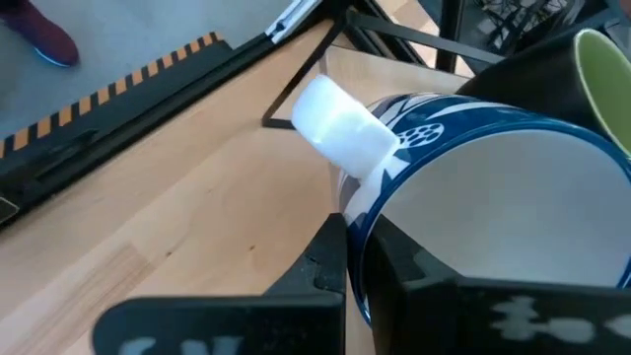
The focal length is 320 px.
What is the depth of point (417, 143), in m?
0.09
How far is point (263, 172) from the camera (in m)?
0.35
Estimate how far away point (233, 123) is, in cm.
34.6
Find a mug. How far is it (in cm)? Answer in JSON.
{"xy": [564, 80], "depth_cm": 15.6}
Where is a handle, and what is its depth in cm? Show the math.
Pixel: (345, 132)
Edge pixels: (302, 93), (379, 163)
Span in the image = √((379 − 302)² + (163 − 93)²) = 104 px
Real span ≈ 3.1 cm
Depth = focal length × real span / span in the image = 320 × 3.1 / 104 = 9.5 cm
